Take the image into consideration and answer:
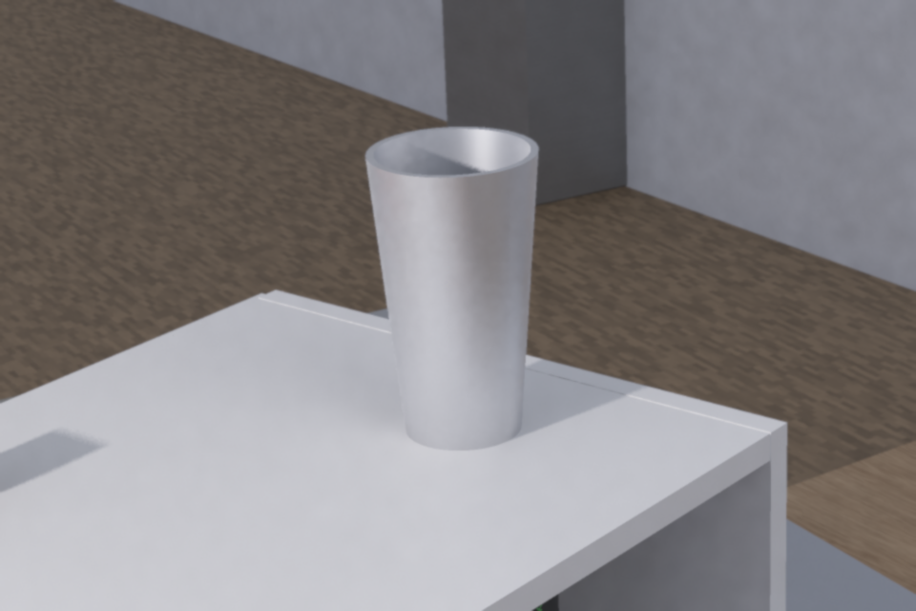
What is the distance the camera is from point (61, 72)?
5.08 m

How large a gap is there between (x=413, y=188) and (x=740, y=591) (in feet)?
0.73

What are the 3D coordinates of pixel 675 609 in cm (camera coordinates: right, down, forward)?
(9.0, 12.6, 102.0)

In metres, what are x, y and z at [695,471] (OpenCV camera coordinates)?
(0.090, 0.063, 0.930)

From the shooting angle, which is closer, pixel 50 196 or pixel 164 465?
pixel 164 465

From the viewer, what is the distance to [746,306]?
3.64 meters

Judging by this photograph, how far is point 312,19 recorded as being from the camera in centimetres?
494.9

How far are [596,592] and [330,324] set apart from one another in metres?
0.17

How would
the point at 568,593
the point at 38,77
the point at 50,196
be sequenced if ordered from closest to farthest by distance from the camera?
1. the point at 568,593
2. the point at 50,196
3. the point at 38,77

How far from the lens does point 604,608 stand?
1045 millimetres

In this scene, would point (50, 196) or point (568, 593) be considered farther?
point (50, 196)

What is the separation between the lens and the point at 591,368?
3.44 meters

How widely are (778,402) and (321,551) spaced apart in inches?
97.14

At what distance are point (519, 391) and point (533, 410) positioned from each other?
0.03 meters

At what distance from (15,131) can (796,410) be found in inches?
77.72

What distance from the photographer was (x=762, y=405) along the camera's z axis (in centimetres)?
329.1

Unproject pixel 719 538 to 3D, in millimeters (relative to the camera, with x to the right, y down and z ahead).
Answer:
(106, 94, 993)

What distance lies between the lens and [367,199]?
4.20 m

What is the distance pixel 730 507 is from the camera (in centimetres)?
98.4

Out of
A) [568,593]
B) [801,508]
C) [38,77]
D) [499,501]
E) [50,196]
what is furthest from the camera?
[38,77]

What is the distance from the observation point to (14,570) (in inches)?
34.38

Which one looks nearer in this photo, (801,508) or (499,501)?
(499,501)

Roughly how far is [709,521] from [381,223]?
18.7 centimetres
